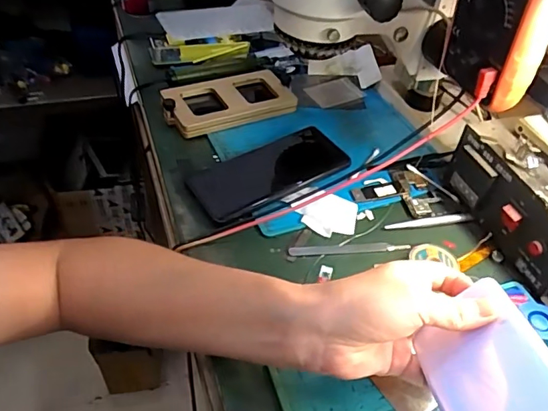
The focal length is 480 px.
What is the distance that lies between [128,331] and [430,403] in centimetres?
22.9

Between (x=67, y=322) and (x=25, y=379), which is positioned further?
(x=25, y=379)

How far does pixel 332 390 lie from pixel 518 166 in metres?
0.26

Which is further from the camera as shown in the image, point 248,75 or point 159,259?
point 248,75

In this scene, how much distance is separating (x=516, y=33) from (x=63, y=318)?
40.2cm

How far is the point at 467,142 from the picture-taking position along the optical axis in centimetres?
47.5

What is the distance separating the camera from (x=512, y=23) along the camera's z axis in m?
0.36

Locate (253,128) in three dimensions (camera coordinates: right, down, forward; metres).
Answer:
(-0.024, -0.093, 0.584)

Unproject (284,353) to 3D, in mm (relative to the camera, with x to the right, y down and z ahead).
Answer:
(6, 94, 305)

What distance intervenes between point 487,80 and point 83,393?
3.487ft

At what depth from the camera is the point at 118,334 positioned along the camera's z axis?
36.8 centimetres

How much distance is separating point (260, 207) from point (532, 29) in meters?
0.27

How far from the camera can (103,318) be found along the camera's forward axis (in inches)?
14.34

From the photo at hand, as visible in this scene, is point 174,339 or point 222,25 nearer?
point 174,339

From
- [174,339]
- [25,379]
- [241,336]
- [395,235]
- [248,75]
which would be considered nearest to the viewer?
[241,336]

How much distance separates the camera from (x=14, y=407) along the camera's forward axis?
1.07 metres

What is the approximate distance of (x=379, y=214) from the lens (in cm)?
49.3

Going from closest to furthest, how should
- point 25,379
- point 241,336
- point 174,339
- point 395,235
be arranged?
point 241,336
point 174,339
point 395,235
point 25,379

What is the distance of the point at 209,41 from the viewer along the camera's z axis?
2.203 feet

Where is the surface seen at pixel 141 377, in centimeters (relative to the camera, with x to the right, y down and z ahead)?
(-27.5, 35.8, 101.6)

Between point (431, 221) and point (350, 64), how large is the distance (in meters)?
0.30

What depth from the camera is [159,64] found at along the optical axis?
66.0 cm

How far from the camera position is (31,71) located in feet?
3.34
